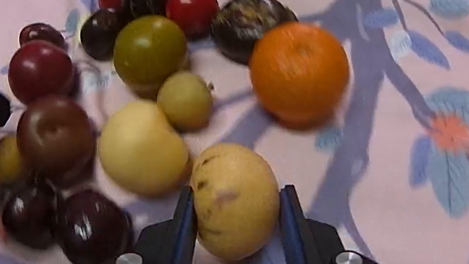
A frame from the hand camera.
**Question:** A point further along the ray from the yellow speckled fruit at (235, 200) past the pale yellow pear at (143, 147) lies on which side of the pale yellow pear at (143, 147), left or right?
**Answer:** Left.

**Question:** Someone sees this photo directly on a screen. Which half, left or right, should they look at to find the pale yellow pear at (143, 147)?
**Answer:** Left.

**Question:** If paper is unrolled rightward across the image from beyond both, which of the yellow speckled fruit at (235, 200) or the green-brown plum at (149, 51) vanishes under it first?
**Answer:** The green-brown plum.

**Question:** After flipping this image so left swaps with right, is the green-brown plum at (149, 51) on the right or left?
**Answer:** Right.

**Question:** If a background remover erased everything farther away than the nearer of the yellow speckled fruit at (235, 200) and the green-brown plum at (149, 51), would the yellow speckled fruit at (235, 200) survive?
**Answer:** Yes.

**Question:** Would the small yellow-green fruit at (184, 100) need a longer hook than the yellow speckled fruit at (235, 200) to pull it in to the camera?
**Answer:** Yes.

